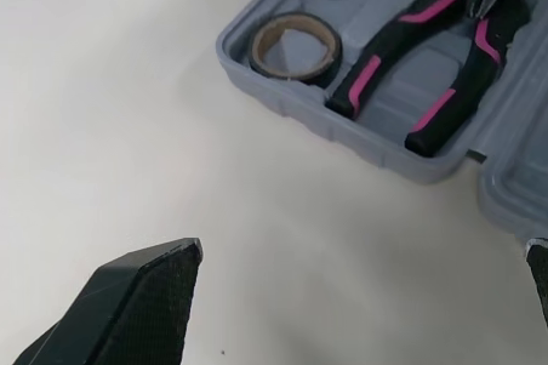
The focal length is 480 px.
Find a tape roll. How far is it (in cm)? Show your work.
Position in the image: (319, 75)
Edges: (251, 39), (341, 54)
Apparent size = √((341 - 251)² + (54 - 39)²) = 91 px
True size ≈ 4.3 cm
Distance from the camera = focal length · true size / apparent size = 480 · 4.3 / 91 = 22.7 cm
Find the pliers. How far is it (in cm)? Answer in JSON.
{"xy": [438, 9], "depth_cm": 22.0}
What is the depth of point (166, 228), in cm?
19.4
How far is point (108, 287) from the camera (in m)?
0.070
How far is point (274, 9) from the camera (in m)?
0.230
